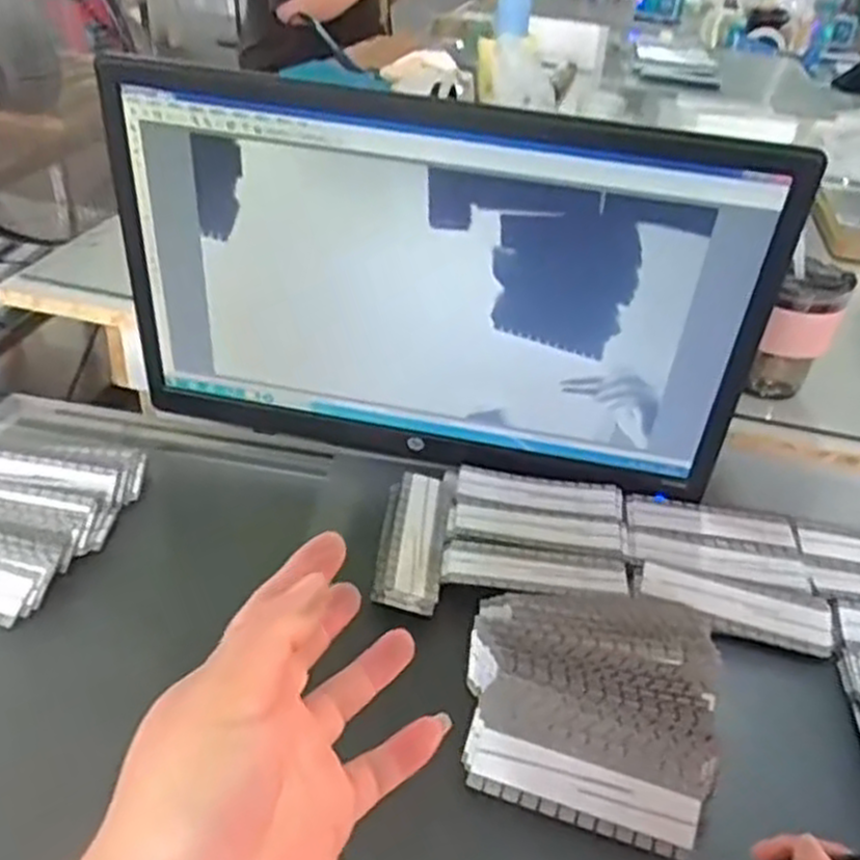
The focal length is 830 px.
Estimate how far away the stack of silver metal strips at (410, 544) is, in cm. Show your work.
Endpoints: (422, 474), (402, 610)
True size ≈ 10.1 cm
Size in the image = √((422 - 402)² + (610 - 474)²) = 137 px
Depth = focal length × true size / size in the image = 830 × 10.1 / 137 = 61.2 cm
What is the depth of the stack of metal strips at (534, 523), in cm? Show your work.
Endpoints: (445, 525), (623, 543)
True size ≈ 13.8 cm
Size in the image = √((623 - 445)² + (543 - 525)²) = 179 px
Depth = focal length × true size / size in the image = 830 × 13.8 / 179 = 64.0 cm
